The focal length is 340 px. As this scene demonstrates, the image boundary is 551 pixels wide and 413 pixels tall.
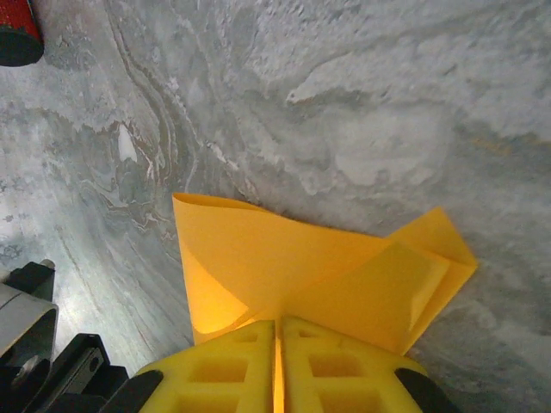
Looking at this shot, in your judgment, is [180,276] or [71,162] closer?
[180,276]

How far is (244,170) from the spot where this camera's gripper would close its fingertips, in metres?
0.047

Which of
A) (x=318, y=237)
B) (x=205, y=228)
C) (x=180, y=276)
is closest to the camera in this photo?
(x=318, y=237)

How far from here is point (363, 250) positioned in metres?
0.072

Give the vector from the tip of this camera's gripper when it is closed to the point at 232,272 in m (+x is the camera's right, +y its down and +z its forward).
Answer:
(-0.014, -0.016, 0.007)

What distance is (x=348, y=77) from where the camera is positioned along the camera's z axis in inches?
2.68

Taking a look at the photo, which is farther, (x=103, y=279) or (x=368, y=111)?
(x=103, y=279)

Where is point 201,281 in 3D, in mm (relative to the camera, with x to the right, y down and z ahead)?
(-25, 25, 111)

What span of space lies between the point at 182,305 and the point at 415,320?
0.357 ft

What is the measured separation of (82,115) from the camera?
7.90 inches

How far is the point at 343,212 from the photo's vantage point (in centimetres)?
7.5

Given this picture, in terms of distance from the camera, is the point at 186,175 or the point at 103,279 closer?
the point at 186,175

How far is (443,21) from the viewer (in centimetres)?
5.4

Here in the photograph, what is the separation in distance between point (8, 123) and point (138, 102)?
43.1 cm

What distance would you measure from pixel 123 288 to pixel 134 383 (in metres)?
0.163

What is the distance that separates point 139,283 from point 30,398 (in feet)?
0.239

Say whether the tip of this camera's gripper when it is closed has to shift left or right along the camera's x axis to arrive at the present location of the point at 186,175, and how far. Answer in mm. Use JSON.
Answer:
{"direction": "left", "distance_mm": 34}

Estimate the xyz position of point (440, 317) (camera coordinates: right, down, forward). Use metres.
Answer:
(0.031, 0.021, 0.064)

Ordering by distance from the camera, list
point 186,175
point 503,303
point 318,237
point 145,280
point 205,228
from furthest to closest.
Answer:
point 145,280 > point 186,175 > point 205,228 > point 318,237 > point 503,303

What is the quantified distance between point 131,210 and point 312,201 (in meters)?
0.123

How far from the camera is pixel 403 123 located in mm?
62

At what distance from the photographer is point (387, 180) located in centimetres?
6.6

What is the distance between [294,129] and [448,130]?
3.6 centimetres

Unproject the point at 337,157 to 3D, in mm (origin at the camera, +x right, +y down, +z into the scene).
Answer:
(13, -11, 74)

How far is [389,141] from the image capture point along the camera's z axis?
0.211 ft

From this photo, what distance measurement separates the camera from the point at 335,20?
0.068m

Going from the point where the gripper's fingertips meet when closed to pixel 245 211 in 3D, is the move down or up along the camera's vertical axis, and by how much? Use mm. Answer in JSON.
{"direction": "up", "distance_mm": 34}
